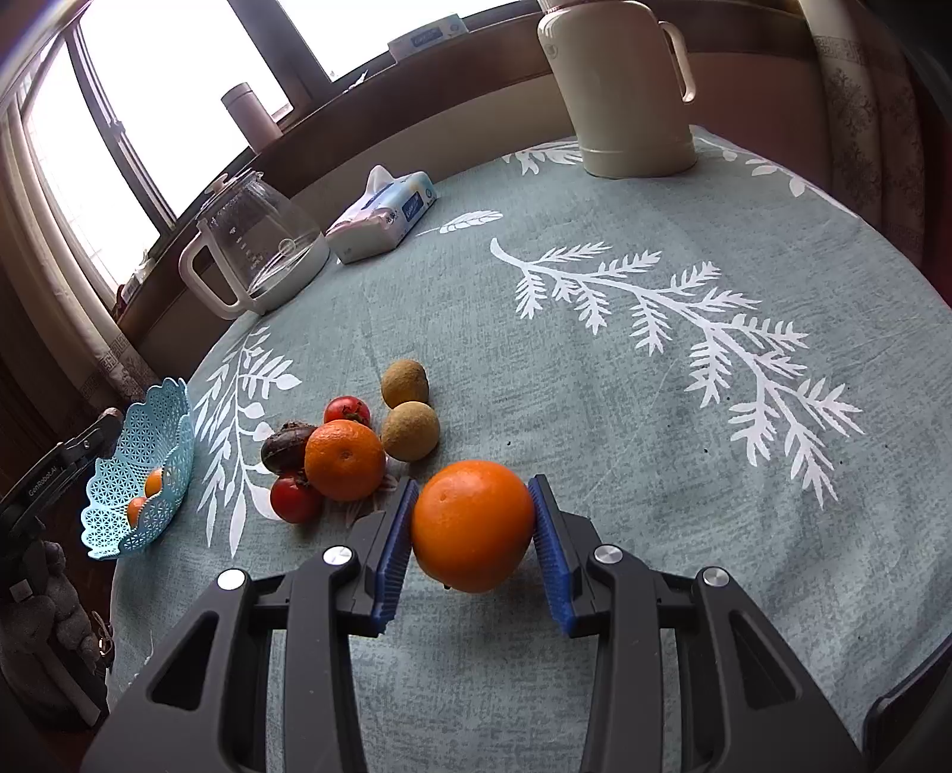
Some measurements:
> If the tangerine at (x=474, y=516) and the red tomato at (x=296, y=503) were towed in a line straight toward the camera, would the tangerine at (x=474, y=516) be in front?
yes
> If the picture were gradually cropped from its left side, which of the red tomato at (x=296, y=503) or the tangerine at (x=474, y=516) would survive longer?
the tangerine
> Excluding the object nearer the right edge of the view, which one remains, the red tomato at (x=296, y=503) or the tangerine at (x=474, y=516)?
the red tomato
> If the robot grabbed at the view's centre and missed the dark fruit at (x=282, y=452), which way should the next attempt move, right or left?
left
